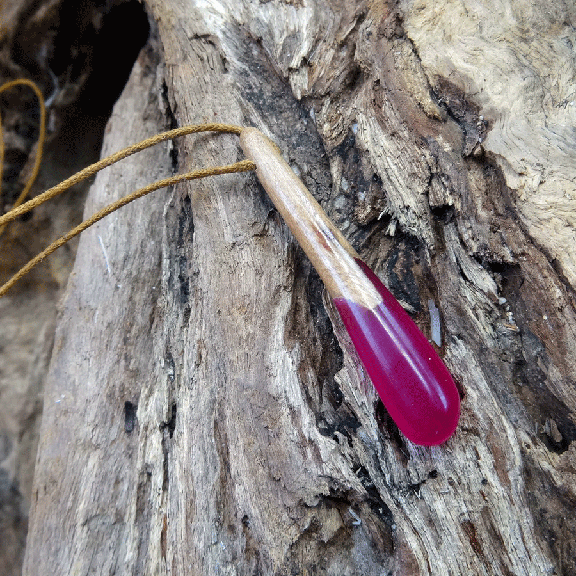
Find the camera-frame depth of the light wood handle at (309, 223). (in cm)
roughly 8.9 cm

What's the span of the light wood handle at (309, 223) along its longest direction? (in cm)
roughly 3.6 cm

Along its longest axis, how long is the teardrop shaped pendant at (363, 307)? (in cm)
roughly 5.7 cm

